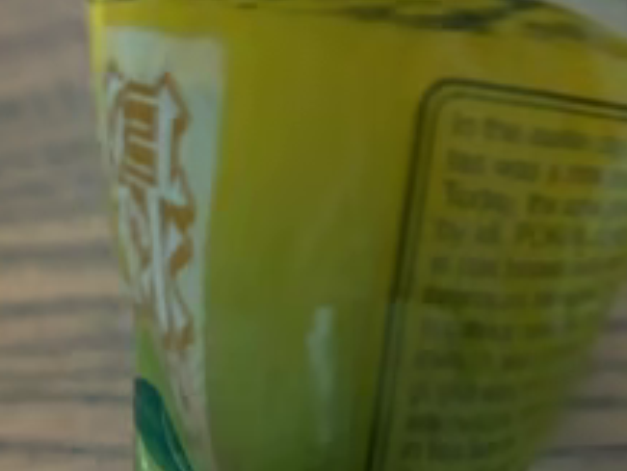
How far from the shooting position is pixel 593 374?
0.475ft

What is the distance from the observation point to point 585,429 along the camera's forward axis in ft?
0.485

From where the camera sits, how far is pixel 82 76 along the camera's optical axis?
5.70 inches

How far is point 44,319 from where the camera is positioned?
0.156m

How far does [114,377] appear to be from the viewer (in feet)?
0.513

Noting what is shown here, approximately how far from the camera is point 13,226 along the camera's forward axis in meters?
0.152

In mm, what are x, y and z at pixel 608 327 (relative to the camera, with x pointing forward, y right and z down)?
(143, 46, 14)

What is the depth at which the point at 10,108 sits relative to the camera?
0.148m

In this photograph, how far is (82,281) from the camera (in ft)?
0.502

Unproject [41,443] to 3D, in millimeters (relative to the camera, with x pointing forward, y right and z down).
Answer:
(161, -47, 36)

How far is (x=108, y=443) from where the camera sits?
0.524 ft
